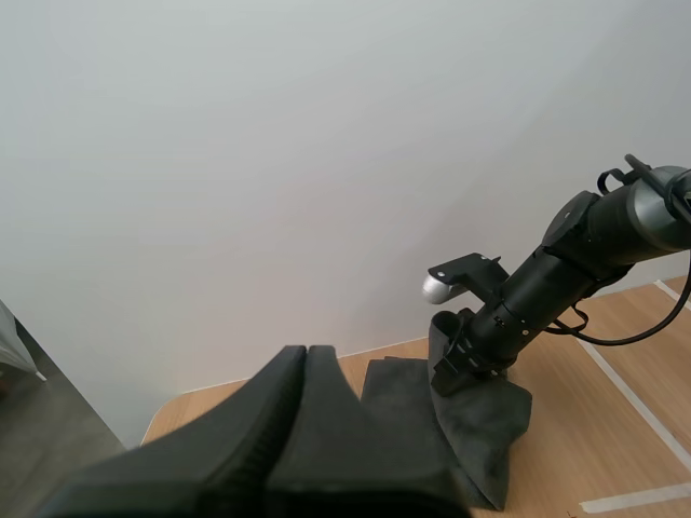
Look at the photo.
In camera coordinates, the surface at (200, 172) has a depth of 52 cm.
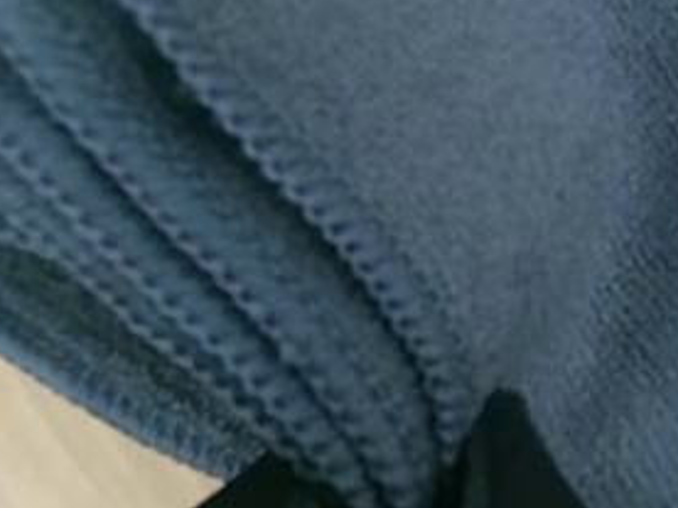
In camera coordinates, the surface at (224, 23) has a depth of 12 cm.
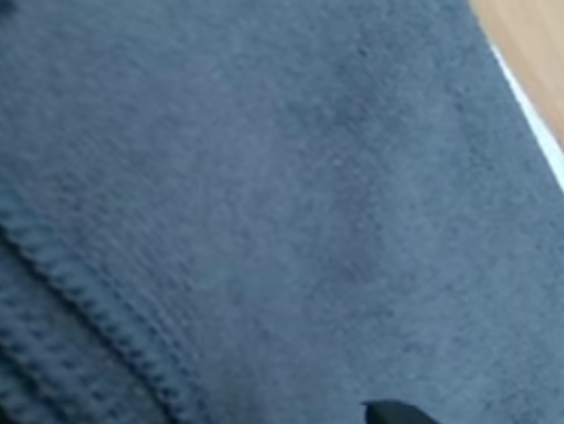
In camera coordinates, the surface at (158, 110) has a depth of 14 cm.
